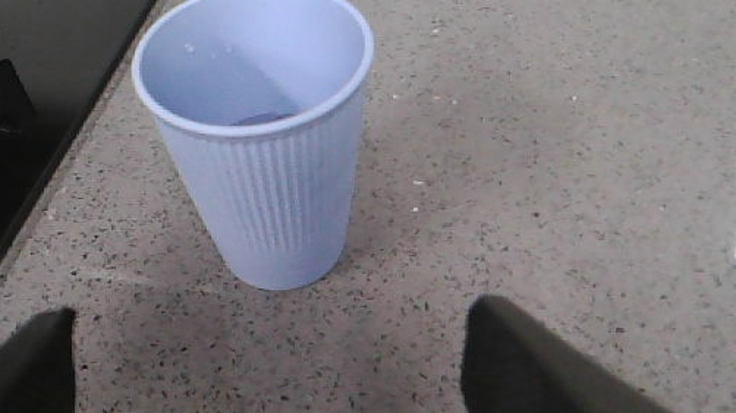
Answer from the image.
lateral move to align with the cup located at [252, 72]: left by 0.006 m
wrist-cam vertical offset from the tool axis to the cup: up by 0.004 m
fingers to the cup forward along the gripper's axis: 0.178 m
